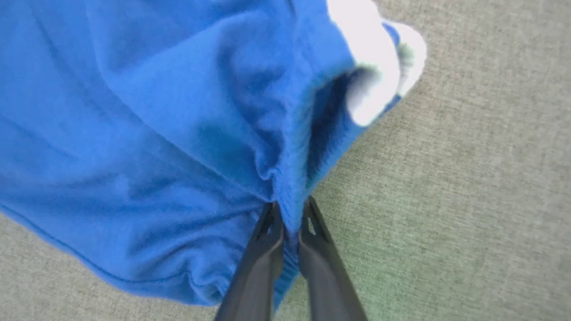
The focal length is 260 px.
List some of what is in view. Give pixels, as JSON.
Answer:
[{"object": "garment", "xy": [138, 110]}]

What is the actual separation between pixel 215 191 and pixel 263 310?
0.184 ft

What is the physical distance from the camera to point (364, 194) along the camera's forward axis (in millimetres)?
106

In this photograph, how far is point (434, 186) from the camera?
0.10m

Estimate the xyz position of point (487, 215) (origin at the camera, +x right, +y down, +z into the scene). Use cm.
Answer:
(8.4, 2.3, 10.4)

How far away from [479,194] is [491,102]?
0.131 ft

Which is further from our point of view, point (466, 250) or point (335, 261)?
point (466, 250)

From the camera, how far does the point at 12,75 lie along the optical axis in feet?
0.38

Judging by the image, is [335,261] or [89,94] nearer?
[335,261]

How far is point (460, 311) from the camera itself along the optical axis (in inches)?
4.05

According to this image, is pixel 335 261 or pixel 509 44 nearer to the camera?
pixel 335 261

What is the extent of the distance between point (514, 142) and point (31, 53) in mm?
215

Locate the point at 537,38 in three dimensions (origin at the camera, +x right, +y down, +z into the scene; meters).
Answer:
(0.114, -0.056, 0.112)

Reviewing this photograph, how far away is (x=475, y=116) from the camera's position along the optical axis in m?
0.11

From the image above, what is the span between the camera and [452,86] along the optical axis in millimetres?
109

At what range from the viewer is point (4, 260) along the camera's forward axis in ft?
0.38

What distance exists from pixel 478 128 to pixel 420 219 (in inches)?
1.81

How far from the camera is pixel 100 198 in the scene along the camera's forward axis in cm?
10.6
